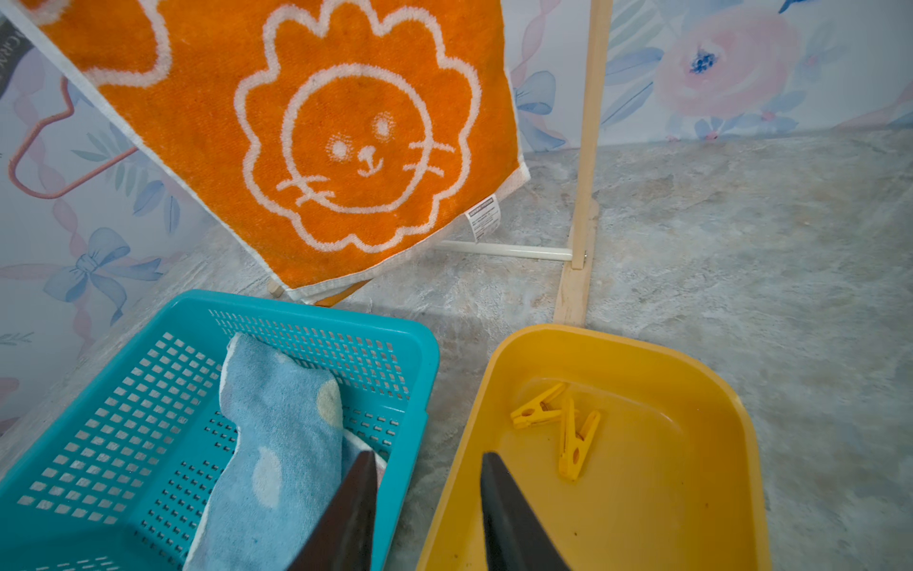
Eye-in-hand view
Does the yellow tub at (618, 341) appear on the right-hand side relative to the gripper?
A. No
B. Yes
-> B.
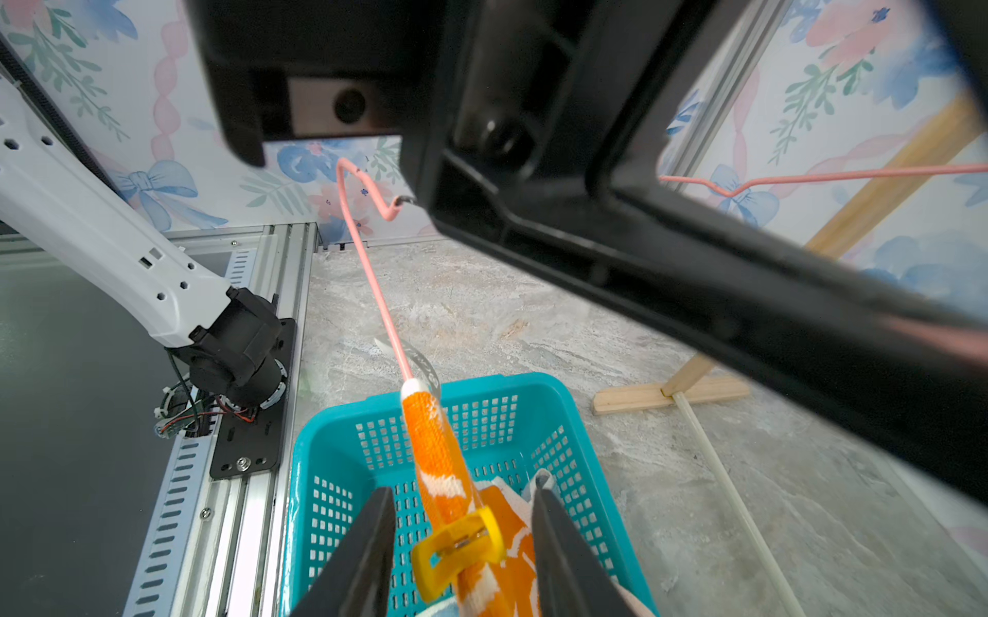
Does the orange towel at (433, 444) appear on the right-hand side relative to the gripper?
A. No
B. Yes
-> A.
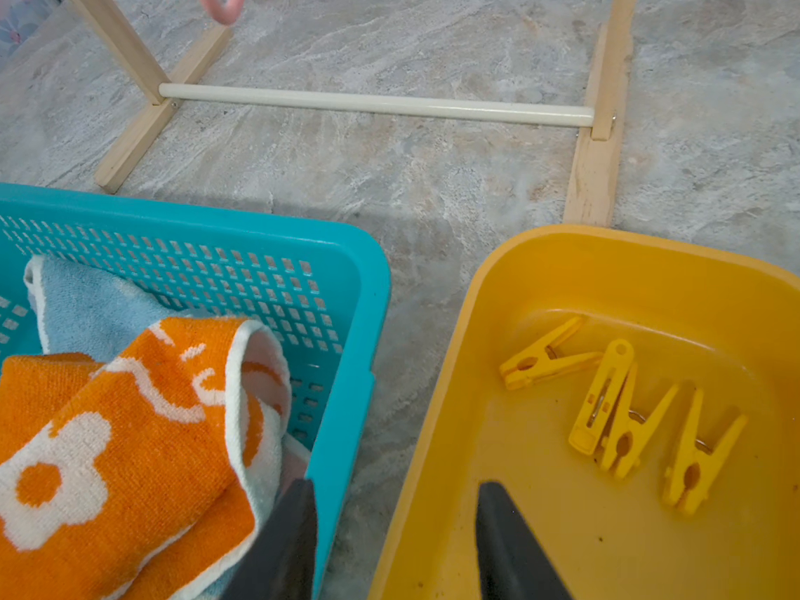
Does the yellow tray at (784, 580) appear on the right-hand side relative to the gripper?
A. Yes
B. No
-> A.
